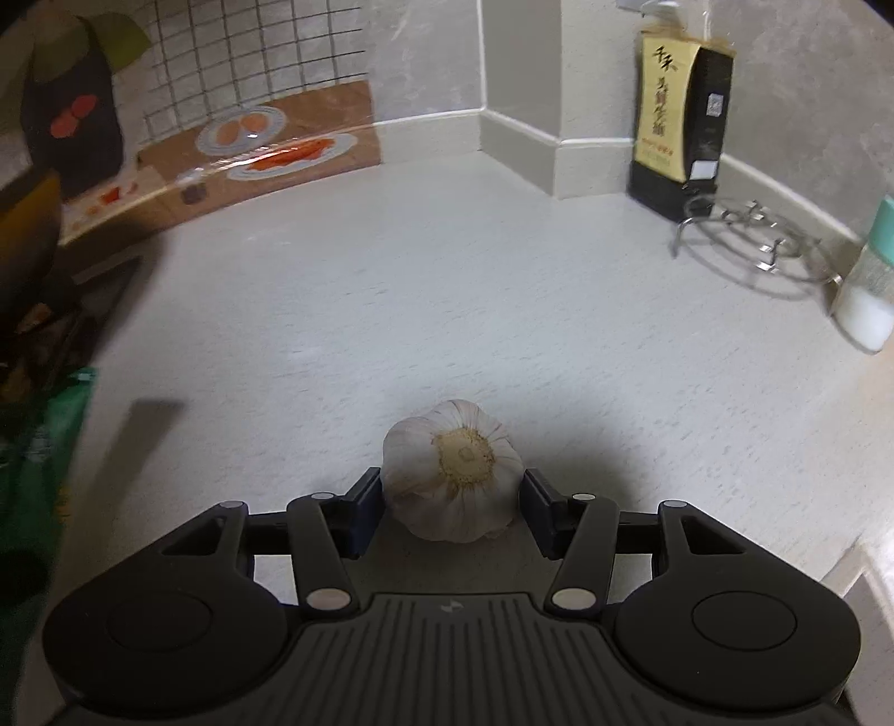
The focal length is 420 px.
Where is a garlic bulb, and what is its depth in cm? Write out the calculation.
Pixel: (451, 467)
Edge pixels: (388, 504), (513, 449)
Size in pixels = √((513 − 388)² + (504 − 449)²) = 137 px
Real size ≈ 4.3 cm
Depth = focal length × real size / size in pixels = 420 × 4.3 / 137 = 13.2 cm
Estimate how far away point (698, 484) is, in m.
0.163
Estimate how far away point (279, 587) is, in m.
0.139
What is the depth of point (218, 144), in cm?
39.9
